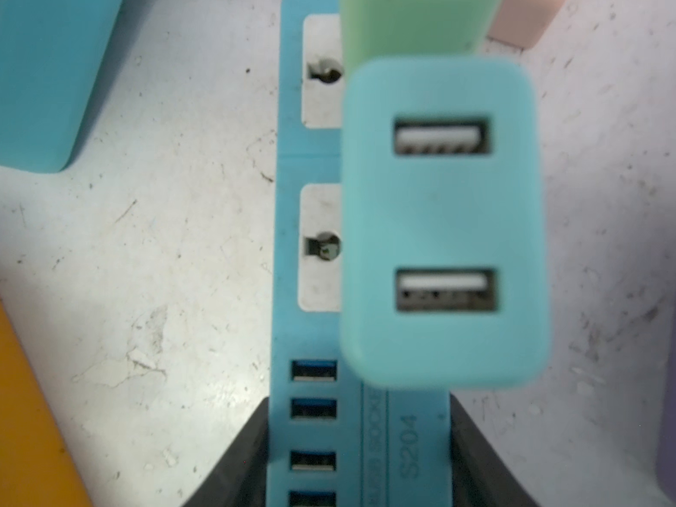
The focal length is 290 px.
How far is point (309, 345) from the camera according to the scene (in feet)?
0.27

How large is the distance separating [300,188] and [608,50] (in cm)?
12.3

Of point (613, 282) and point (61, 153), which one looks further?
point (61, 153)

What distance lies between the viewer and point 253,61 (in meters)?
0.13

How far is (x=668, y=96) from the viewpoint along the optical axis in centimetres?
9.4

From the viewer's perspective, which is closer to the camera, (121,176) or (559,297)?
(559,297)

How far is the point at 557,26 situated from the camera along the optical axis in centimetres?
10.3

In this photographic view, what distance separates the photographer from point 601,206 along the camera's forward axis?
3.80 inches

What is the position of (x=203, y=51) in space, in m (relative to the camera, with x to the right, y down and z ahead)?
(-0.060, -0.086, 0.133)

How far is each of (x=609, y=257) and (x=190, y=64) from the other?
0.18 metres

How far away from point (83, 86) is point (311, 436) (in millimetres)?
159

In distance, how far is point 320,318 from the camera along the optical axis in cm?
8.2

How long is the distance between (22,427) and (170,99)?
0.457 feet

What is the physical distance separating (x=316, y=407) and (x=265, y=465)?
0.02m

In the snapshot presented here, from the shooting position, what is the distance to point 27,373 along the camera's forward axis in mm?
137

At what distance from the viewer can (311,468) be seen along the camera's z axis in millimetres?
80

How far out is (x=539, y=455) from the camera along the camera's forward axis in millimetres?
97

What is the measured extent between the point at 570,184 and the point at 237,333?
137 mm

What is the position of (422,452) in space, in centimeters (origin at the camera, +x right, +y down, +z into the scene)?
(2.2, 4.8, 7.6)

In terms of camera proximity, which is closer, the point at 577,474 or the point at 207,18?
the point at 577,474

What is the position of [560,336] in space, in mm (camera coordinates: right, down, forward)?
(78, 27, 97)
